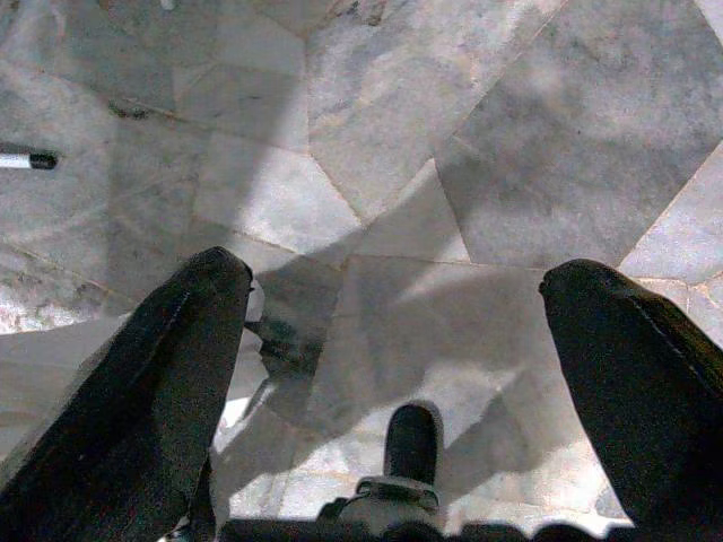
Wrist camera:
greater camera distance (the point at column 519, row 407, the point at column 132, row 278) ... point at column 132, row 278
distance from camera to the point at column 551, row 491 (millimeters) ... 583
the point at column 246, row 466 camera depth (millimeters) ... 628
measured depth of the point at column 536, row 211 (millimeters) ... 621
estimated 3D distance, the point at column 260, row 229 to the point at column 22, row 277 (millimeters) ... 389
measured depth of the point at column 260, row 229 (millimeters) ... 673
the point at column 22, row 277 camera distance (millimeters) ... 712
